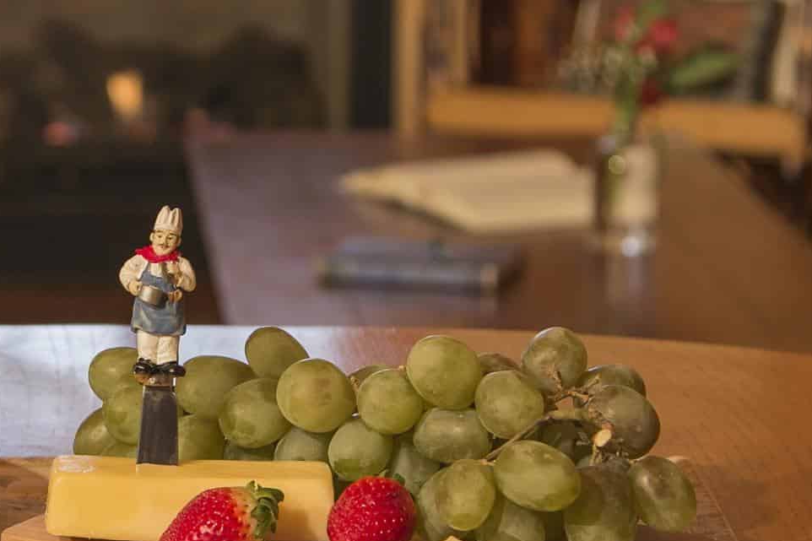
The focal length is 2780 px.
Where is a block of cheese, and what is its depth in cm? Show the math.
Location: (169, 491)
Endpoints: (51, 497), (329, 495)
Size in the image = √((329 − 51)² + (497 − 495)²) = 278 px
Physical size ≈ 10.0 cm
Depth = focal length × physical size ÷ size in the image = 2780 × 10.0 ÷ 278 = 100.0 cm
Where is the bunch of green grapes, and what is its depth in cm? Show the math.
Location: (435, 433)
Endpoints: (89, 381), (690, 481)
Size in the image = √((690 − 89)² + (481 − 381)²) = 609 px
Physical size ≈ 22.0 cm
Depth = focal length × physical size ÷ size in the image = 2780 × 22.0 ÷ 609 = 100.4 cm
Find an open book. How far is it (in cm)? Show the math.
Location: (486, 192)
Endpoints: (339, 181), (592, 194)
Size in the image = √((592 − 339)² + (194 − 181)²) = 253 px
Physical size ≈ 21.8 cm
Depth = focal length × physical size ÷ size in the image = 2780 × 21.8 ÷ 253 = 239.5 cm
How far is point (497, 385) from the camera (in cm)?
98.7
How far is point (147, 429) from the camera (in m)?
1.01
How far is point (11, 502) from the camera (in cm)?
107.0
